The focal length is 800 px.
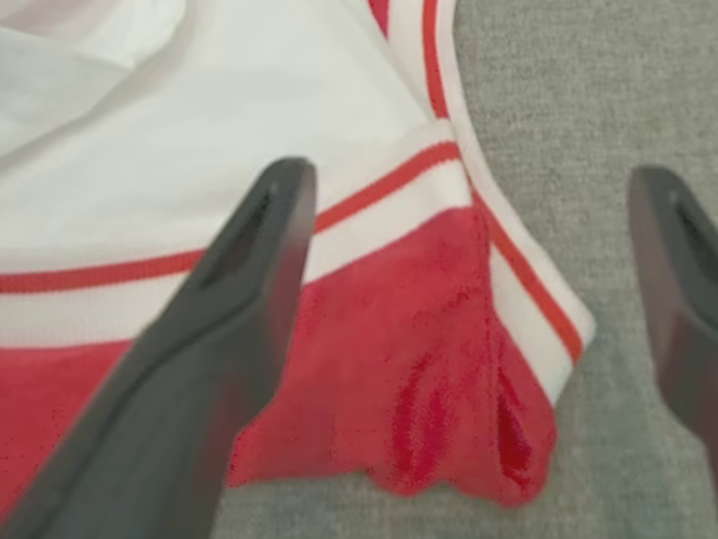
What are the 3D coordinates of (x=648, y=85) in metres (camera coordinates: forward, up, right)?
(0.162, 0.039, 0.062)

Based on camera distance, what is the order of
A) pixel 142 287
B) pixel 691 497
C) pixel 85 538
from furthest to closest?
1. pixel 142 287
2. pixel 691 497
3. pixel 85 538

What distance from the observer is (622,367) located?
0.142 m

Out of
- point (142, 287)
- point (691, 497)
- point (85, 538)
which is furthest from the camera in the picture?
point (142, 287)

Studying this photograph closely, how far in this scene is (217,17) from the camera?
17.7 cm

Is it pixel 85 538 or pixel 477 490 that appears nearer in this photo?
pixel 85 538

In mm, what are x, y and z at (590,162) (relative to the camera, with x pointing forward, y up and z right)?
(157, 22, 47)

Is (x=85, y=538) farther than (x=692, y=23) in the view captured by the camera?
No

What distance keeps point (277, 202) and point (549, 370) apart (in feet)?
0.209

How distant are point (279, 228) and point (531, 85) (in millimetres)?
93

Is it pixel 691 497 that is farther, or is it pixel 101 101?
pixel 101 101

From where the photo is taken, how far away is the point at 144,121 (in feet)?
0.556

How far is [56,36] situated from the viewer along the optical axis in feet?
0.611

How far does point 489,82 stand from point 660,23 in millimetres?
42

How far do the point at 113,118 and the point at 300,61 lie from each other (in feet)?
0.132

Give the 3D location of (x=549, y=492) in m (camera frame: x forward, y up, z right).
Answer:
(0.138, -0.037, 0.032)

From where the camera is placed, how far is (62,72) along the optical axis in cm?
17.0

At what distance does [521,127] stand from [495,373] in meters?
0.056

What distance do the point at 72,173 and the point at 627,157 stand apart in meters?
0.112

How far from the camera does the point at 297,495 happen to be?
14.8 centimetres

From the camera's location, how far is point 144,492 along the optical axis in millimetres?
72

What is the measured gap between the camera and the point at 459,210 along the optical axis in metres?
0.142

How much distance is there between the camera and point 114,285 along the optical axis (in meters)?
0.157
